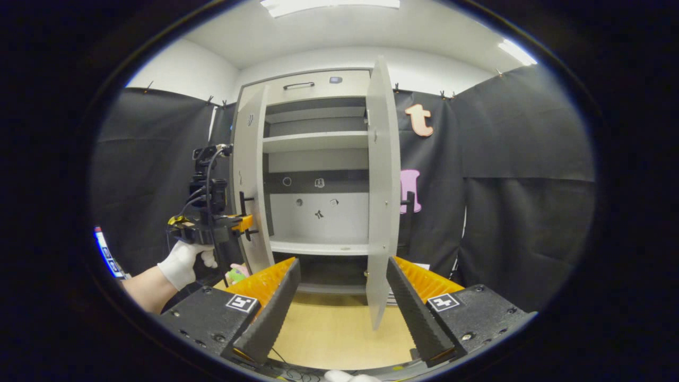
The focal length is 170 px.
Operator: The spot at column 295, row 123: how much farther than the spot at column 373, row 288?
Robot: 0.335 m
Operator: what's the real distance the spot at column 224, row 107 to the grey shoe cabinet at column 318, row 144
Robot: 1.050 m
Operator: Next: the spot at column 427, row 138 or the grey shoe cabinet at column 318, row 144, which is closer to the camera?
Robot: the grey shoe cabinet at column 318, row 144
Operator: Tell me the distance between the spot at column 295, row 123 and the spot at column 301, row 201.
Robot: 0.467 m
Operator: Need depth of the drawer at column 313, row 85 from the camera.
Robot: 0.489 m
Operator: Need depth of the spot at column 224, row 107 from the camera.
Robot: 0.934 m
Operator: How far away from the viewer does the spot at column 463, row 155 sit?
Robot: 0.964 m
